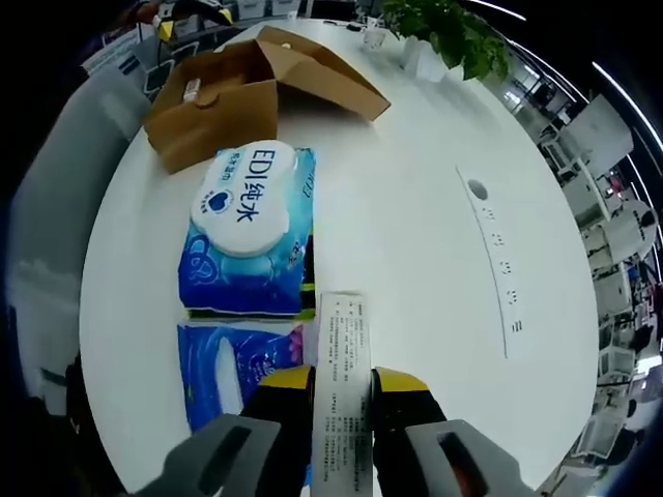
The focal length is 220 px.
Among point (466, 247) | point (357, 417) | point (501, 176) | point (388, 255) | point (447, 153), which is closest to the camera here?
point (357, 417)

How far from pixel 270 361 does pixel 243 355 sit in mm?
16

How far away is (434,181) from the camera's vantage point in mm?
264

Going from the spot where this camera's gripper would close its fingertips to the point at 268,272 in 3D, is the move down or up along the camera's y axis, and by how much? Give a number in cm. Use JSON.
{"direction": "up", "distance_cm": 5.2}

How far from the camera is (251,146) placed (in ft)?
0.508

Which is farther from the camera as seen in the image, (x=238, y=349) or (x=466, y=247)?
(x=466, y=247)

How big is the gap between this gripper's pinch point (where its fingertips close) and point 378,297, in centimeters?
8.0

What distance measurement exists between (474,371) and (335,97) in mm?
356

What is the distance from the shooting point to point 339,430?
0.242ft

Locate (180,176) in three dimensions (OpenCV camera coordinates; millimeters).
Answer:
(-201, -113, 200)

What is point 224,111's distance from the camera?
162 mm

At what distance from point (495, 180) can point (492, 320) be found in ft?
0.861

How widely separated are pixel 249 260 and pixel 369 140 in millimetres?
241

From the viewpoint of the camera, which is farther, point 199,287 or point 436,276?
point 436,276

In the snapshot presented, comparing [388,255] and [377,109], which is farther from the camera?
[377,109]

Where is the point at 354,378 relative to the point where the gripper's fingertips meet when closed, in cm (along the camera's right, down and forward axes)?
(-0.6, -0.6, -4.0)

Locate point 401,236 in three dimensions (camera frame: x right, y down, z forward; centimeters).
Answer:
(6.2, -3.2, 22.5)

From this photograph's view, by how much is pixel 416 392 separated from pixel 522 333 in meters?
0.269

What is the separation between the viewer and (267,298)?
14.0cm

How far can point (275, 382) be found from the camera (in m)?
0.081

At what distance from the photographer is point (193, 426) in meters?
0.091

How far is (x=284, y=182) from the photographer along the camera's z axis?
0.146 m

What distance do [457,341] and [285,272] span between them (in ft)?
0.611

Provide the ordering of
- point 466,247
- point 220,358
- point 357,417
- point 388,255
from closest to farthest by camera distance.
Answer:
point 357,417
point 220,358
point 388,255
point 466,247

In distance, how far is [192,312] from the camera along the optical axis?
0.157 m

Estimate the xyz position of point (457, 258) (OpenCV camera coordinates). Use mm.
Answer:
(134, -10, 232)

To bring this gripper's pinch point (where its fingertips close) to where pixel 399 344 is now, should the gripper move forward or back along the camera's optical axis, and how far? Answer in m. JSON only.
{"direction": "forward", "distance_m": 0.062}
